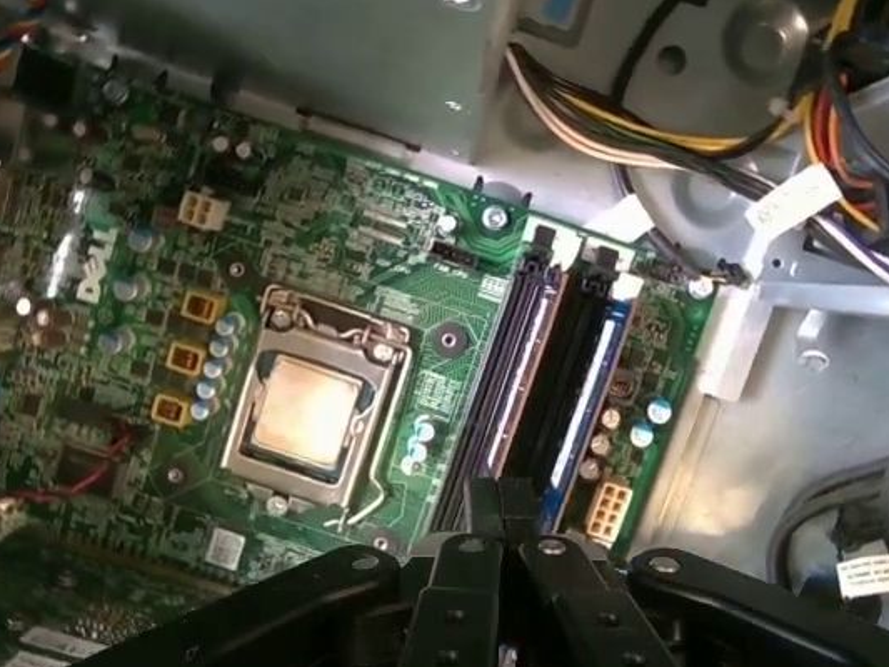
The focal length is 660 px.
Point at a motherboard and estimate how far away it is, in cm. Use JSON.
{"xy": [257, 341], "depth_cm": 22.0}
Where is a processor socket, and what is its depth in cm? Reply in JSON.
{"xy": [329, 371], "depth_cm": 22.0}
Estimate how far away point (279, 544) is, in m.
0.23
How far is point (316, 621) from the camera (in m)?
0.10
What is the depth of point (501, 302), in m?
0.22
